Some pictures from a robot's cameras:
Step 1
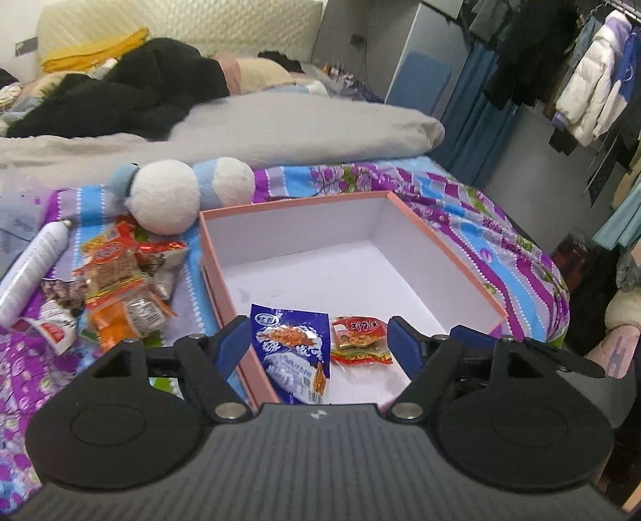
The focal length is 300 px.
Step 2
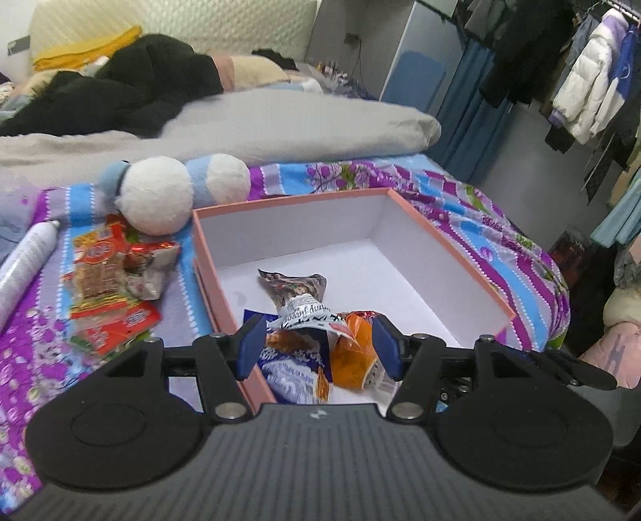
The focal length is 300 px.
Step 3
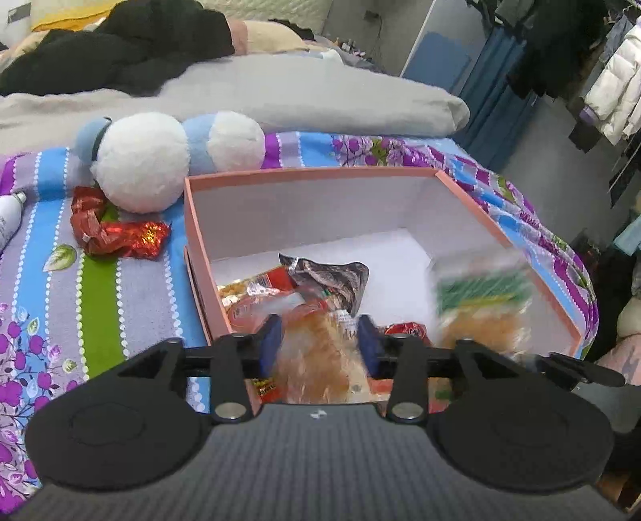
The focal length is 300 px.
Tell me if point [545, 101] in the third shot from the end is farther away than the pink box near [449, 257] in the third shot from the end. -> Yes.
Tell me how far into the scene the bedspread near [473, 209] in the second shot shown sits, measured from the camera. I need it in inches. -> The bedspread near [473, 209] in the second shot shown has a depth from the camera of 31.6 in.
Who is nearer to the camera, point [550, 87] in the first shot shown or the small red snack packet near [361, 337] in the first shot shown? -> For point [550, 87] in the first shot shown versus the small red snack packet near [361, 337] in the first shot shown, closer to the camera is the small red snack packet near [361, 337] in the first shot shown.
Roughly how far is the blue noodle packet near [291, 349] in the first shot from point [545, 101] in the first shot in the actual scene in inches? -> A string stretched from the blue noodle packet near [291, 349] in the first shot to point [545, 101] in the first shot would measure 69.2 in.
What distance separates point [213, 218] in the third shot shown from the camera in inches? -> The camera is separated from point [213, 218] in the third shot shown by 11.0 in.
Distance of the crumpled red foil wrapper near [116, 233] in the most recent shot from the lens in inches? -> The photo places the crumpled red foil wrapper near [116, 233] in the most recent shot at a depth of 11.7 in.
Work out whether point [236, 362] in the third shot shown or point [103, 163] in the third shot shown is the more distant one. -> Of point [236, 362] in the third shot shown and point [103, 163] in the third shot shown, the camera is farther from point [103, 163] in the third shot shown.
